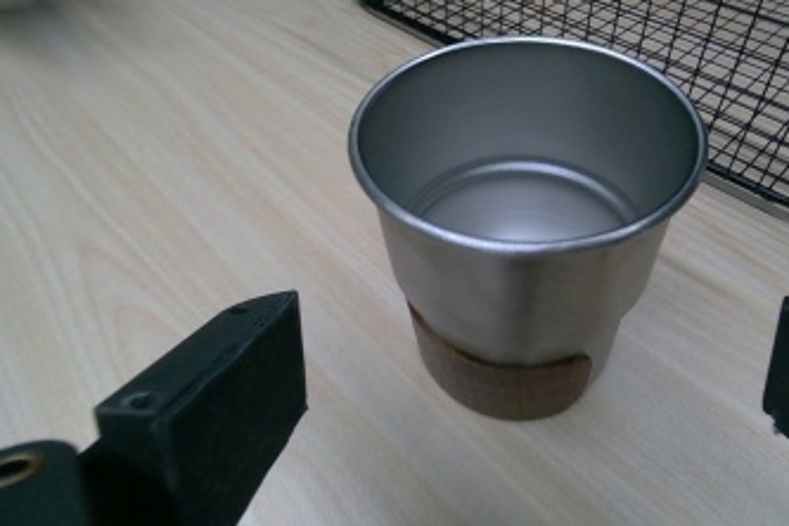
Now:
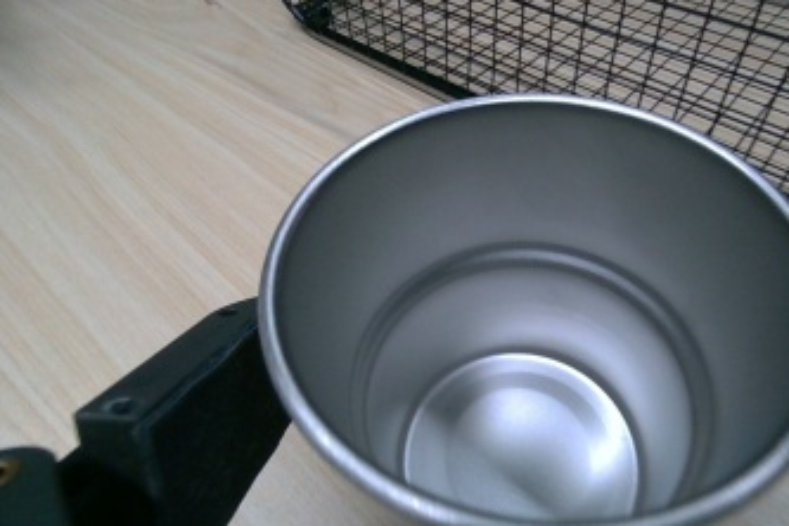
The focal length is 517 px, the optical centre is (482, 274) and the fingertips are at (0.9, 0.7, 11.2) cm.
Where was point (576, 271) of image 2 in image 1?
[562, 175]
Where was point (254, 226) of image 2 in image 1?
[319, 158]
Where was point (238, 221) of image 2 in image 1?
[306, 154]
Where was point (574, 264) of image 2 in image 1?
[557, 173]
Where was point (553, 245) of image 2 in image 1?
[543, 157]
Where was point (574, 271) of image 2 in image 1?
[560, 175]
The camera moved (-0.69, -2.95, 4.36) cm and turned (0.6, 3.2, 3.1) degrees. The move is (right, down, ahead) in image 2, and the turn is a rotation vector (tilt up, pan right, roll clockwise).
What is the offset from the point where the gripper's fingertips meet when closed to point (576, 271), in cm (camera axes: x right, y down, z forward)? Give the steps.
Same point in image 1: (562, 175)
Lens distortion: small
With the camera's turn undone = (562, 175) rotated by (-0.6, -3.2, -3.1) degrees = (527, 178)
Shift in y = 178 - 271 = -93 px
Pixels from centre = 178 - 274 = -96 px
Depth = (focal length × move down - pixels from centre × move ahead) / shift = (517 × (-2.95) - (-96) × 4.36) / (-93) = (-1525.15 - (-418.56)) / (-93) = -1106.59 / (-93) = 11.9 cm
Right of the camera = (x - centre x) × depth / focal length = (576 - 482) × 11.9 / 517 = 2.2 cm
Down from the camera = (y - centre y) × depth / focal length = (271 - 274) × 11.9 / 517 = -0.1 cm
From the fingertips = (right, down, depth) - fingertips = (2.2, -0.1, 11.9) - (0.9, 0.7, 11.2) = (1.3, -0.8, 0.7) cm
Between the fingers? maybe
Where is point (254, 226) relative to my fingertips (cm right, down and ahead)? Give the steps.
Same point in image 1: (319, 158)
Lens distortion: small
With the camera's turn undone = (319, 158) rotated by (-0.6, -3.2, -3.1) degrees = (281, 171)
Shift in y = 171 - 226 = -55 px
Pixels from centre = 171 - 274 = -103 px
Depth = (focal length × move down - pixels from centre × move ahead) / shift = (517 × (-2.95) - (-103) × 4.36) / (-55) = (-1525.15 - (-449.08)) / (-55) = -1076.07 / (-55) = 19.6 cm
Right of the camera = (x - centre x) × depth / focal length = (254 - 482) × 19.6 / 517 = -8.6 cm
Down from the camera = (y - centre y) × depth / focal length = (226 - 274) × 19.6 / 517 = -1.8 cm
From the fingertips = (right, down, depth) - fingertips = (-8.6, -1.8, 19.6) - (0.9, 0.7, 11.2) = (-9.5, -2.5, 8.4) cm
Between the fingers? no
